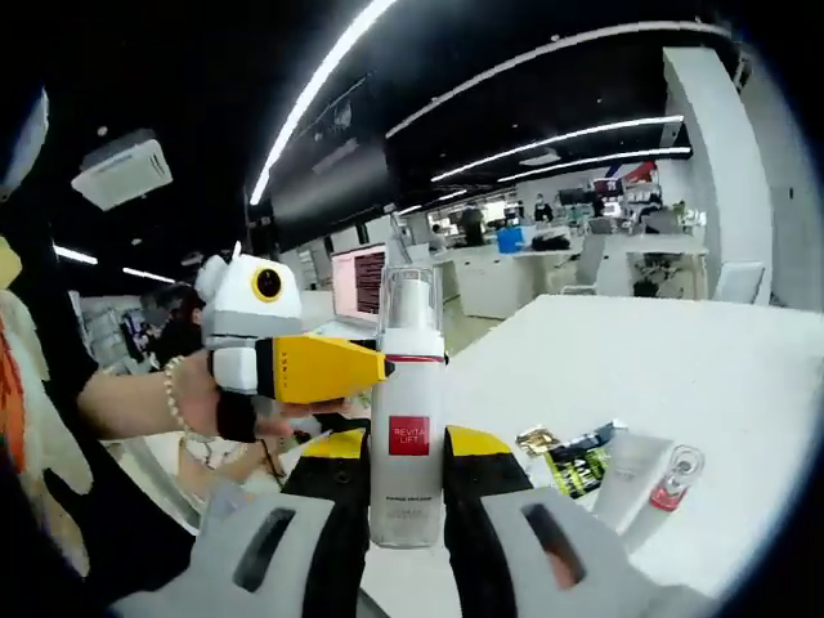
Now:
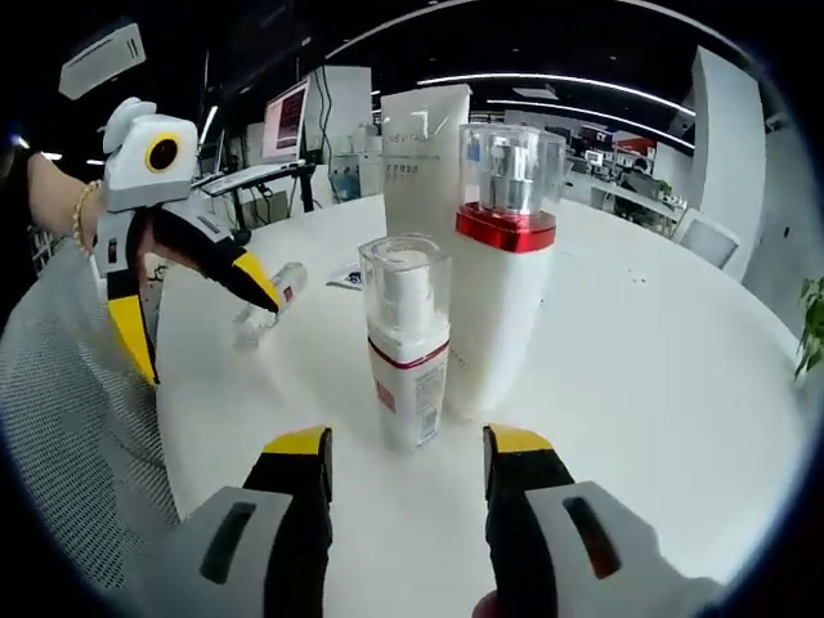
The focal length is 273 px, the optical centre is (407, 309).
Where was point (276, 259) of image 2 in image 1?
hidden
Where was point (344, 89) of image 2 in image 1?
hidden
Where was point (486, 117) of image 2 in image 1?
[499, 196]
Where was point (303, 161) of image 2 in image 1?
hidden
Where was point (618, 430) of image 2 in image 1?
out of view
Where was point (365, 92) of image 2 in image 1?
hidden
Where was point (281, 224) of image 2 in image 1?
hidden
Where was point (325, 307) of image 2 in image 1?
hidden
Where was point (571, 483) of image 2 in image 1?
on the gripper
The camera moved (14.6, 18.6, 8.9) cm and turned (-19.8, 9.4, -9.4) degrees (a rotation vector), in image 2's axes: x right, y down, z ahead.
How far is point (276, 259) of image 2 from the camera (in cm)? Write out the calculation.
Same point in image 1: hidden, so can't triangulate
Estimated depth ~ 40.0 cm
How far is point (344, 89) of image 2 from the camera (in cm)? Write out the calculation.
Same point in image 1: hidden, so can't triangulate
Estimated depth ~ 349.5 cm
